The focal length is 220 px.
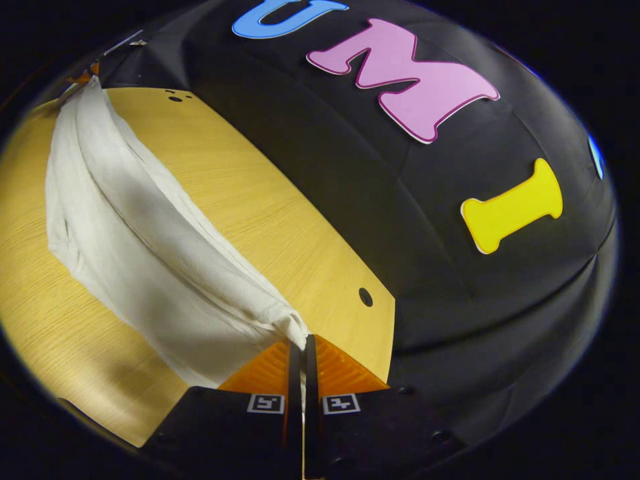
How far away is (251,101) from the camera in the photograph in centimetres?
42.5

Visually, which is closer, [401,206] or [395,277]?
[401,206]

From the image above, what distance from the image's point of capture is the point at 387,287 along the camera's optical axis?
0.602 metres

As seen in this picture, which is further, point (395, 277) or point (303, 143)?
point (395, 277)

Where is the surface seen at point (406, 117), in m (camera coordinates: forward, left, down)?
(0.340, -0.183, -0.279)

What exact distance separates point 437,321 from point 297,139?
2.269 ft

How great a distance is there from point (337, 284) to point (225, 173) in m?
0.351

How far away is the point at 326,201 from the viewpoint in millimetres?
529

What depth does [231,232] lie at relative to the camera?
0.311m

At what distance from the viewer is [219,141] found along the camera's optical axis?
457 mm

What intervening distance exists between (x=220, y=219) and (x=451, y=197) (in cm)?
46.3

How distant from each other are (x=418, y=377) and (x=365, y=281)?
39.3 cm

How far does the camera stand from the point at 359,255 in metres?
0.582

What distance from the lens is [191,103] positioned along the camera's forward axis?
47.7cm

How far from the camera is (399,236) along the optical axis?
50.4cm

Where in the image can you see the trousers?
[134, 233]

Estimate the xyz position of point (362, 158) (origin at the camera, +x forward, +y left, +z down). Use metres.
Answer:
(0.431, -0.096, -0.202)

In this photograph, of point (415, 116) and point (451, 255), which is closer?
point (415, 116)
